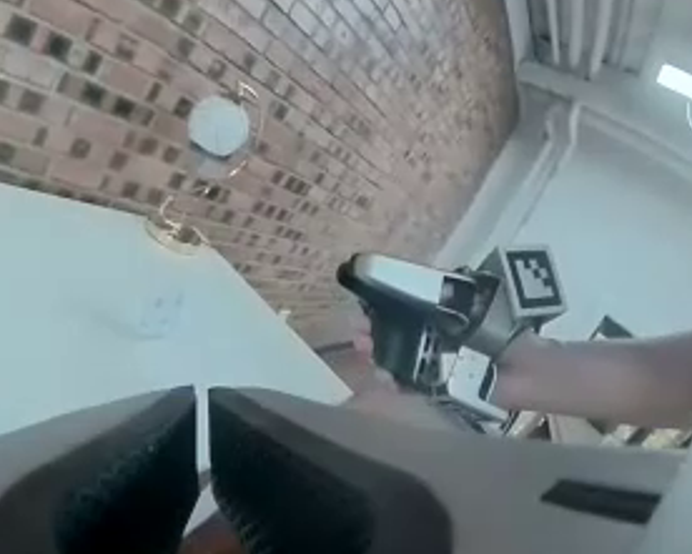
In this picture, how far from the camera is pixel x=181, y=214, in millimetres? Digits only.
969
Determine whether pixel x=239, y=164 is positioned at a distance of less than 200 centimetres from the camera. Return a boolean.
True
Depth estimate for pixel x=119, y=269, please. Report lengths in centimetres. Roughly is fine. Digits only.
59
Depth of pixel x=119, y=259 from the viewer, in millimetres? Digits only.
612
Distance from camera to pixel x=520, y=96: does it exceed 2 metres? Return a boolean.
True
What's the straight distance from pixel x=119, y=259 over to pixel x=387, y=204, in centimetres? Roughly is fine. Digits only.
159
